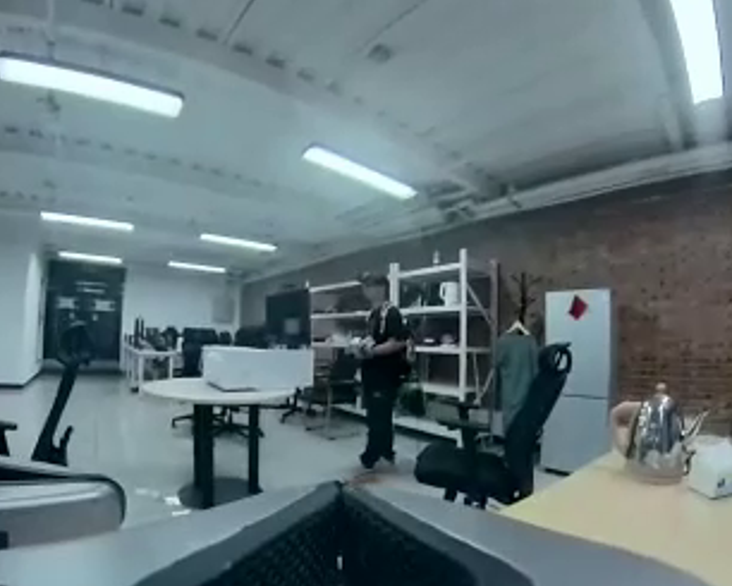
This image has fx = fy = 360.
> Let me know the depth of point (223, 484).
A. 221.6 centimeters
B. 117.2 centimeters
A
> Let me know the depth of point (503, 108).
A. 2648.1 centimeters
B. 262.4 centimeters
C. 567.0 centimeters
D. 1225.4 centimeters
B
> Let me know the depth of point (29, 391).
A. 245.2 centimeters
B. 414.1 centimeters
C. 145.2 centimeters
B
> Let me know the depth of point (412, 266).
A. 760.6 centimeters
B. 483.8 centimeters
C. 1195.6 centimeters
B
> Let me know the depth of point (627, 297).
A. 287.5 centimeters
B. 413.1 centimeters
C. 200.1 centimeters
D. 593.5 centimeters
A
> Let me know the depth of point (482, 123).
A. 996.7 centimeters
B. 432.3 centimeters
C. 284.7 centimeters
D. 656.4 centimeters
C
